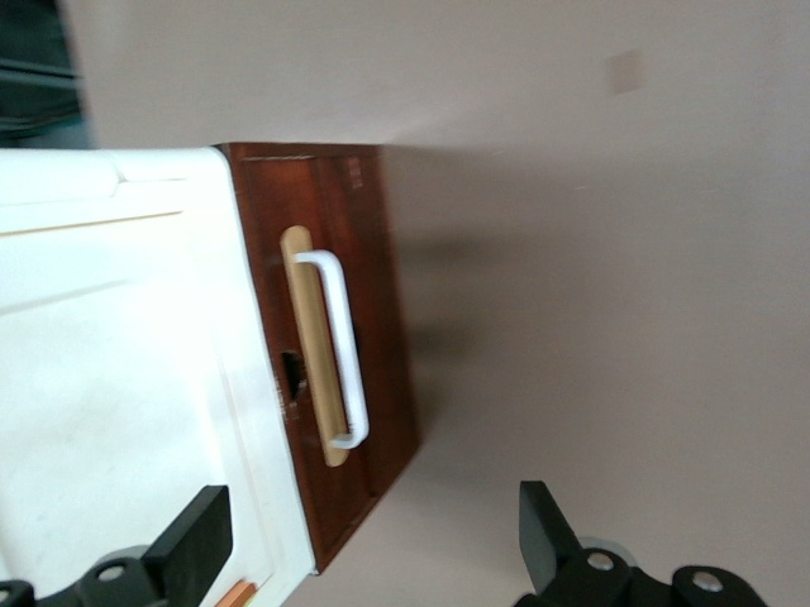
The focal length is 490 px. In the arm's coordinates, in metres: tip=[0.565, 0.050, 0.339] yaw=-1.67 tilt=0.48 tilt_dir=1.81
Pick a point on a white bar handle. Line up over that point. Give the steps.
White bar handle: at (344, 343)
Where the gripper would land: (554, 262)
Error right in the picture ≈ -0.134 m
Error up in the picture ≈ -0.048 m
Picture right, in the arm's axes = (cos(yaw), sin(yaw)) = (cos(-1.67), sin(-1.67)) = (-0.099, -0.995)
Picture up, in the arm's axes = (-sin(yaw), cos(yaw)) = (0.995, -0.099)
Move = error right × picture right + error up × picture up = -0.134 × (-0.099, -0.995) + (-0.048) × (0.995, -0.099) = (-0.034, 0.138) m
Target = tip + move = (0.565, 0.050) + (-0.034, 0.138) = (0.531, 0.188) m
Distance to move = √((-0.034)² + 0.138²) = 0.142 m
Lined up before the move (within 0.02 m)? 0.142 ≥ 0.02, so no
